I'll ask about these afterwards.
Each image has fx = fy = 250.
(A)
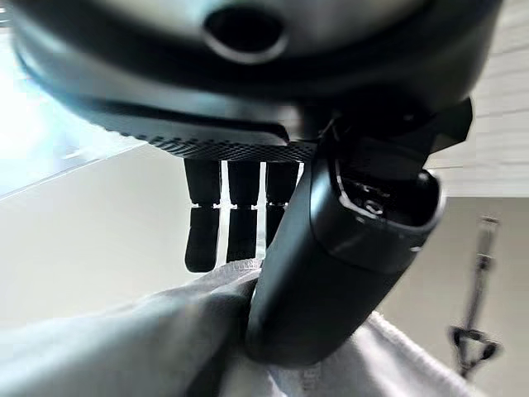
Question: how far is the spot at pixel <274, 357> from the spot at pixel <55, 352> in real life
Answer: 7.4 centimeters.

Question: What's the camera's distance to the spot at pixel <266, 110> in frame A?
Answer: 6.2 centimeters.

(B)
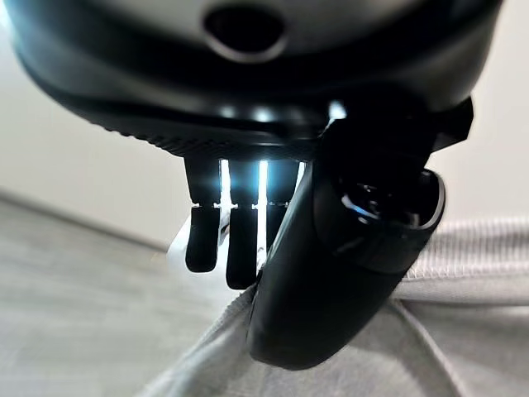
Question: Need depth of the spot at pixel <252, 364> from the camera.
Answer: 16.6 centimeters.

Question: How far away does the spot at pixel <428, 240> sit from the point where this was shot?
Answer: 7.8 centimeters.

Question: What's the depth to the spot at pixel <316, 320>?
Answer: 8.8 centimeters.

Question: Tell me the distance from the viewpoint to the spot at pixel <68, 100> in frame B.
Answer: 6.2 centimeters.

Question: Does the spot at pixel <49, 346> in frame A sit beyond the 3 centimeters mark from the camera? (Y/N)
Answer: Y.

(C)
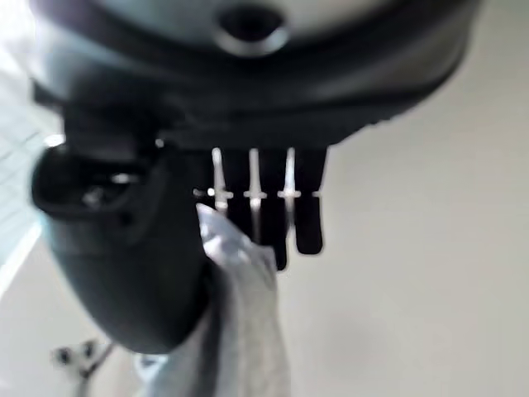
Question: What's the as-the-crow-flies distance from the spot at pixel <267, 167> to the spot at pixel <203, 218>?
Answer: 3.7 centimeters.

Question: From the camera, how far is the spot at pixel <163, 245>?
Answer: 6.5 centimeters.

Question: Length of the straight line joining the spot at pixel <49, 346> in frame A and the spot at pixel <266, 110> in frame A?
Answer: 10.1 centimeters.

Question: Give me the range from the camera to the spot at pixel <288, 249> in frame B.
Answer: 8.7 centimeters.

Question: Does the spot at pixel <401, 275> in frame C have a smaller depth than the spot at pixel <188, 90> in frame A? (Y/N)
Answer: N.

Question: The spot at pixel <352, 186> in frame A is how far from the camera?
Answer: 7.1 centimeters.

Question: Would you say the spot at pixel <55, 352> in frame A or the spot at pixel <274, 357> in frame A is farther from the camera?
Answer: The spot at pixel <274, 357> in frame A.

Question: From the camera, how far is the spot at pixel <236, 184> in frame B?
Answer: 13.5 centimeters.

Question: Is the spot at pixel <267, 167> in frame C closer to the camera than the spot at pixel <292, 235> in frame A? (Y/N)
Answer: N.

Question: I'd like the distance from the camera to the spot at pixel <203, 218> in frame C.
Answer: 10.1 centimeters.

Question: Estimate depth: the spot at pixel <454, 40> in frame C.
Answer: 4.7 centimeters.

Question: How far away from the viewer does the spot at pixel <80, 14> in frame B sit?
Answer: 4.2 centimeters.

